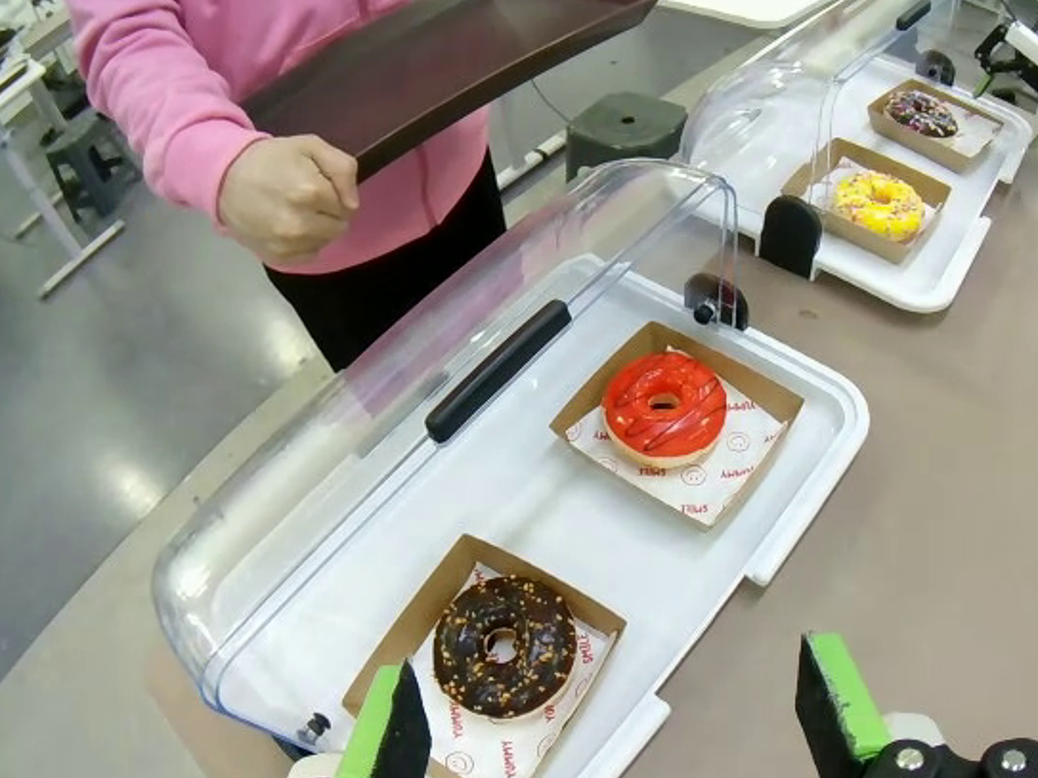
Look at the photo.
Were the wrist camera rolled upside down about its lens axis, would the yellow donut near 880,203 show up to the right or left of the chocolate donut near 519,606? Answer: left
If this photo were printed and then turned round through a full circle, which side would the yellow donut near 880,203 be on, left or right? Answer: right
